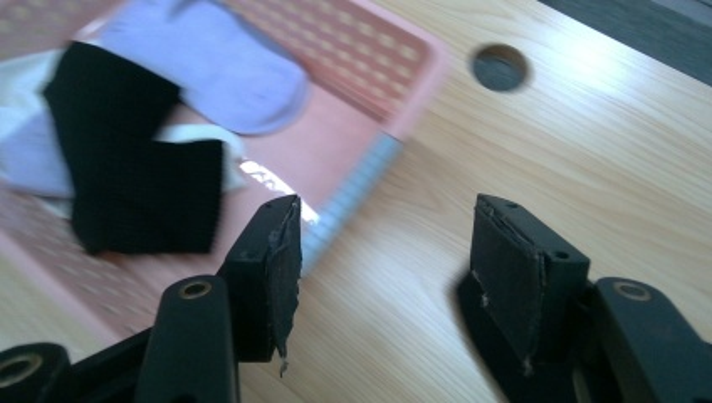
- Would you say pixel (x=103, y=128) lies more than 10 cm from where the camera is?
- yep
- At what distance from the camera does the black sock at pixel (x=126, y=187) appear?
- 22.9 cm from the camera.
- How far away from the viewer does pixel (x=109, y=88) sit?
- The camera is 25.1 cm from pixel (x=109, y=88).
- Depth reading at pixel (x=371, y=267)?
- The camera is 23.8 cm from pixel (x=371, y=267).
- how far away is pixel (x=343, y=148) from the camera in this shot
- Roughly 26.4 cm from the viewpoint.
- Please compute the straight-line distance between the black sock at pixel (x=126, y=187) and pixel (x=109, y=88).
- About 7.7 cm.
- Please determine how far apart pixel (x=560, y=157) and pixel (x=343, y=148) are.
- I'd say 15.9 cm.
